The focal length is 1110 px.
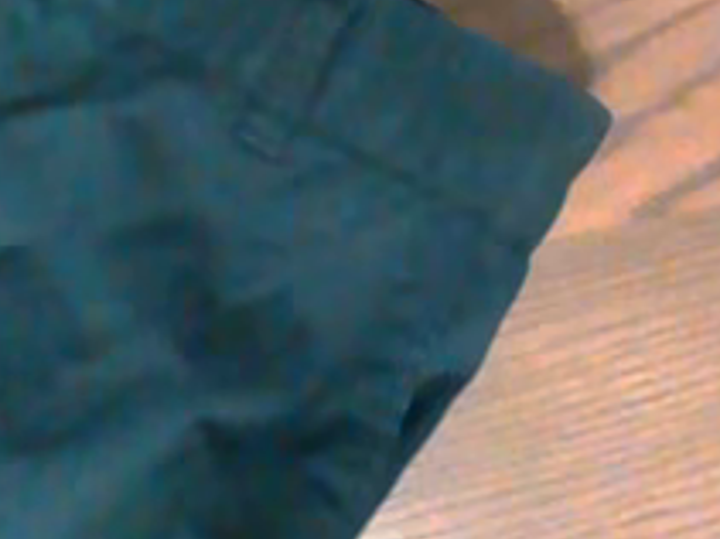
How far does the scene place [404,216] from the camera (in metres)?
0.319

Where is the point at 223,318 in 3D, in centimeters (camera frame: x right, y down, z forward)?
(-3.9, 1.4, 31.3)

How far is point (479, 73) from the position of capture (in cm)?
31.6

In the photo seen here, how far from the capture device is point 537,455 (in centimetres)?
33.5

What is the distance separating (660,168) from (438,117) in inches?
2.61

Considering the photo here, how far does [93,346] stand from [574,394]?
0.459ft

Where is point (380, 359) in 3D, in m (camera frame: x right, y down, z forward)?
(0.005, 0.026, 0.322)

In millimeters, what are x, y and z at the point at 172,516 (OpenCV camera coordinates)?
(-54, 71, 309)

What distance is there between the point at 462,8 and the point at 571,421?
0.402 feet

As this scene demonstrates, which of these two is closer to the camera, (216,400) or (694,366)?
(216,400)

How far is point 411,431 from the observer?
12.81 inches

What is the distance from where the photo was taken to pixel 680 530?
1.133ft

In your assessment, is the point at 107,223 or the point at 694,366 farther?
the point at 694,366

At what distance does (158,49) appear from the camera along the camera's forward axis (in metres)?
0.303

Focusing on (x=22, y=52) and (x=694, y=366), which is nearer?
(x=22, y=52)

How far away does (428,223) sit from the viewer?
32.0 centimetres

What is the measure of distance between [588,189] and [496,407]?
6.7 cm

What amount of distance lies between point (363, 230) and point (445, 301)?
31 millimetres

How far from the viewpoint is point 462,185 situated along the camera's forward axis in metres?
0.320

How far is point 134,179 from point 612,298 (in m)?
0.141

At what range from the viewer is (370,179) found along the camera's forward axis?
12.43 inches
